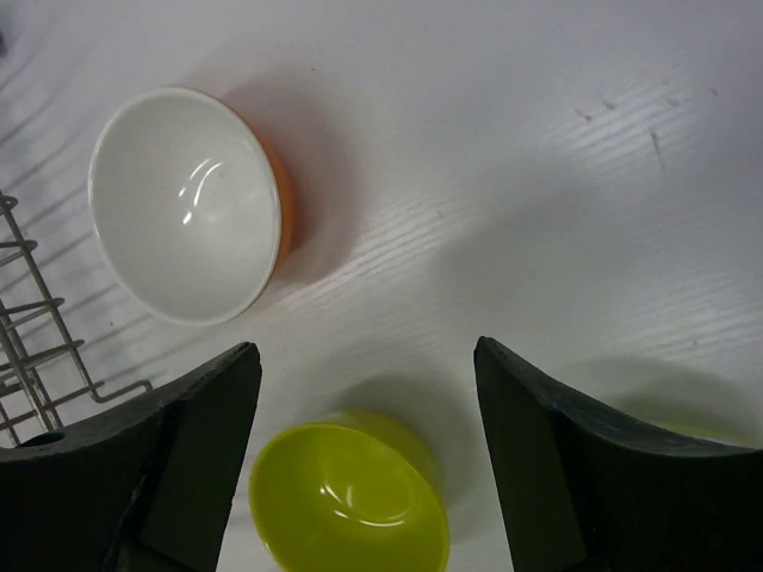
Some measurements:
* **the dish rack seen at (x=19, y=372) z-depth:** 25.2 centimeters
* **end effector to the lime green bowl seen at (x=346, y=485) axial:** 1.4 centimeters
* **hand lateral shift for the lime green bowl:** left: 1.8 centimeters
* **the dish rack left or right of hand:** left
